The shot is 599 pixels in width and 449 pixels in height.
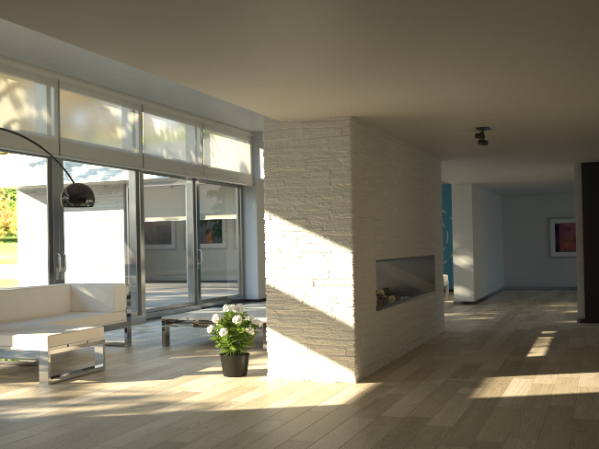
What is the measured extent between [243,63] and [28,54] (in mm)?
4966

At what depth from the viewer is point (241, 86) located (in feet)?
15.6

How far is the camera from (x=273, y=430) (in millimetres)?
4482

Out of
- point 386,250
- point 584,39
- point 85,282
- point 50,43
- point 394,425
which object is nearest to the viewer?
point 584,39

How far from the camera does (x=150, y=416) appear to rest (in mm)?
4854

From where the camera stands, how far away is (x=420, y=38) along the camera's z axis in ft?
12.5

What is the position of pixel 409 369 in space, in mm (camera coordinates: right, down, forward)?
(882, 1166, 6630)

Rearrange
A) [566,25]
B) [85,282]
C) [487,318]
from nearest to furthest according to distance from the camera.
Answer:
[566,25] → [85,282] → [487,318]

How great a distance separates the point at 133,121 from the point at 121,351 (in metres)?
3.97

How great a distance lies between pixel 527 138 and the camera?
25.1 feet

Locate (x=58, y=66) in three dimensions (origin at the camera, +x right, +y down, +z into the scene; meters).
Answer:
(-2.68, -1.76, 8.93)

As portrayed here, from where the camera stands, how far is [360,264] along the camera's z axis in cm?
617

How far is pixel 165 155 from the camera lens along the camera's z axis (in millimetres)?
11596

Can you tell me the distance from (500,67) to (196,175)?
845 cm

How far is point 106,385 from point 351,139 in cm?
256

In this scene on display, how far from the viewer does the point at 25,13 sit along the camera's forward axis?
10.4 feet

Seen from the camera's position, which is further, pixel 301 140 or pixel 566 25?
pixel 301 140

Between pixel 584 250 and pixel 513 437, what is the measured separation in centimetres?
639

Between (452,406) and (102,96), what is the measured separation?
663 cm

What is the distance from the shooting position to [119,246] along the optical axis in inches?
413

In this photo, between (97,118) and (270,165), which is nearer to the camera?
(270,165)

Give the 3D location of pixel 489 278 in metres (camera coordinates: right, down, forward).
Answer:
(3.44, 0.98, 15.18)

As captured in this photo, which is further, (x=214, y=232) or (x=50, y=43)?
(x=214, y=232)
